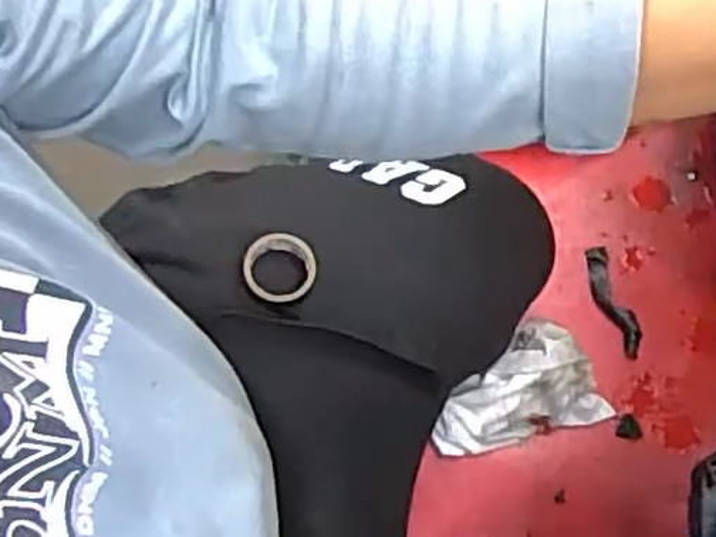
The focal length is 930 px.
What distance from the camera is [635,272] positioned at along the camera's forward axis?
2.771 ft

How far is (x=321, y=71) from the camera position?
1.085 feet

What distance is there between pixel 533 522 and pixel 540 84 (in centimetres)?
54.3

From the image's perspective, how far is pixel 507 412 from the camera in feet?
2.534

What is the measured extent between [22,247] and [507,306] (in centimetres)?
47.5

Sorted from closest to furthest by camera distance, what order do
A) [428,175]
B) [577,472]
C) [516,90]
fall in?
[516,90], [428,175], [577,472]

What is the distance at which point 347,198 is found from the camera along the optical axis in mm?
645

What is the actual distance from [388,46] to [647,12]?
0.086 meters

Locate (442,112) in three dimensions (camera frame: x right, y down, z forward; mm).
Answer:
(31, -56, 334)

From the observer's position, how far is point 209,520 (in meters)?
0.385

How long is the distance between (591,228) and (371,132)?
0.551m

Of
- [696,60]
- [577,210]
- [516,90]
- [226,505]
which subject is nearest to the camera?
[696,60]

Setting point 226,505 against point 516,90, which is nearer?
point 516,90

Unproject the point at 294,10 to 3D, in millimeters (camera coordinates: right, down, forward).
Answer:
(-22, -91, 327)

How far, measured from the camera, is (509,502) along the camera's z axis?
78.1 cm

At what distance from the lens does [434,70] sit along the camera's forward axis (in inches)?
12.59

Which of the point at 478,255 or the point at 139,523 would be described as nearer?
the point at 139,523

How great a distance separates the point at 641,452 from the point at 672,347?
100 mm

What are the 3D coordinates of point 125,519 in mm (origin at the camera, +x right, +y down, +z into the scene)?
(-83, 89, 330)

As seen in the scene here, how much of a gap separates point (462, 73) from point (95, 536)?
0.199 meters

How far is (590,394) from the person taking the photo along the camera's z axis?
794 mm

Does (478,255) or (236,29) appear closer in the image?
(236,29)

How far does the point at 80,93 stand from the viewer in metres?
0.330
